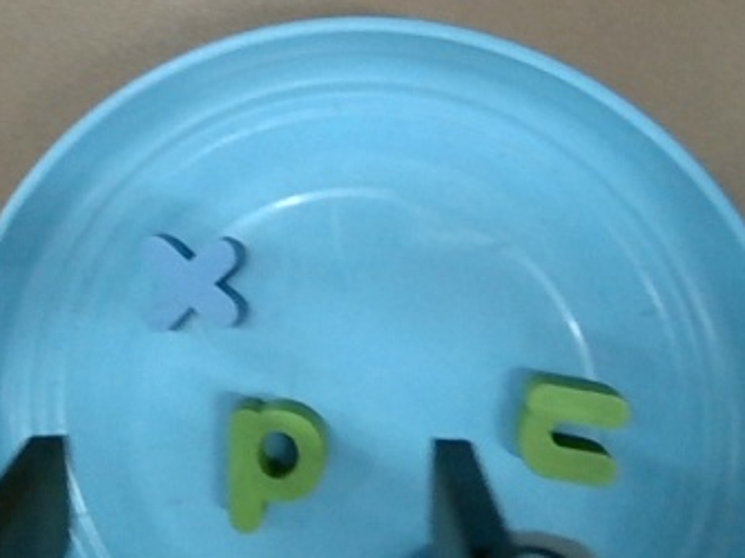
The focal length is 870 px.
The gap between the jaw tips and the blue plate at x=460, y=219 is about 85 mm.
